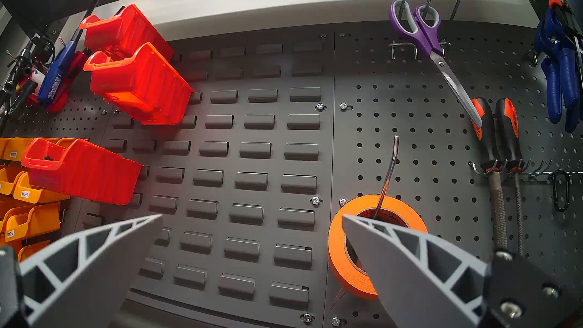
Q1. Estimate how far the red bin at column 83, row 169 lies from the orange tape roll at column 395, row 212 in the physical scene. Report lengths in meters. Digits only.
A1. 0.409

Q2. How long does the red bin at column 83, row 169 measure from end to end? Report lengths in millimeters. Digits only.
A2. 177

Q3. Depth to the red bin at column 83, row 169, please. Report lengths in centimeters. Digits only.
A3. 34.6

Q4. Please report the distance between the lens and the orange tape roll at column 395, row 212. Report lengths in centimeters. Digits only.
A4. 29.6

